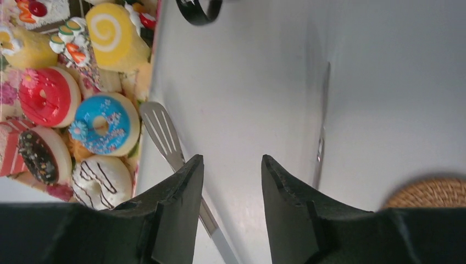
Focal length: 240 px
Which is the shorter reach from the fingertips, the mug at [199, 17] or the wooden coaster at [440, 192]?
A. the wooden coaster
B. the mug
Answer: B
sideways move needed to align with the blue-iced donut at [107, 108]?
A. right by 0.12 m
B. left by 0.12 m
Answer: B
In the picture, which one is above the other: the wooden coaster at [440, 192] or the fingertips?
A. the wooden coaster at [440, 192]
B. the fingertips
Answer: B
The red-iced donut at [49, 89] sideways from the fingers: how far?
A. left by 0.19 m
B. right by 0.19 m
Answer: A
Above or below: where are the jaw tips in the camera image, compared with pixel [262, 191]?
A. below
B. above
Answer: B
